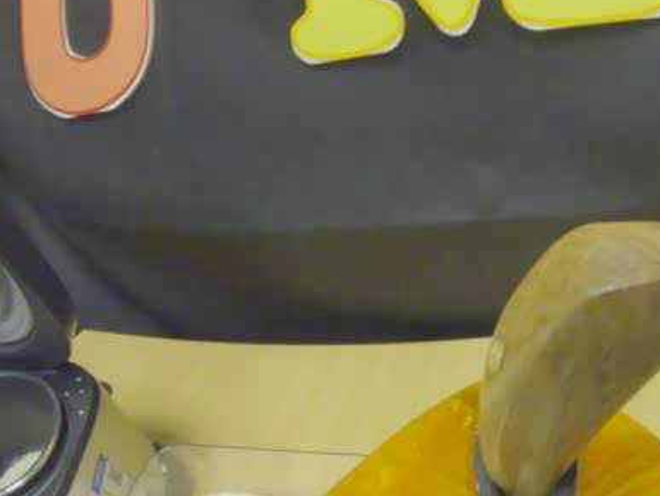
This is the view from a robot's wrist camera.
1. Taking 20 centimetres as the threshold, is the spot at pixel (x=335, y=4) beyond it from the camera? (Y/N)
Y.
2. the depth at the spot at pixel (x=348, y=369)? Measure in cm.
Estimated at 59.4 centimetres.
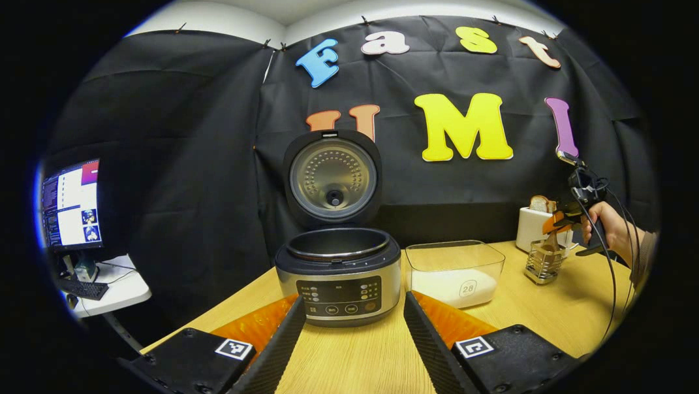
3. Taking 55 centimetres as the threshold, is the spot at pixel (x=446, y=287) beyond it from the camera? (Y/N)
N.
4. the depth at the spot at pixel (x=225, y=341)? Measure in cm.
Estimated at 6.0 centimetres.
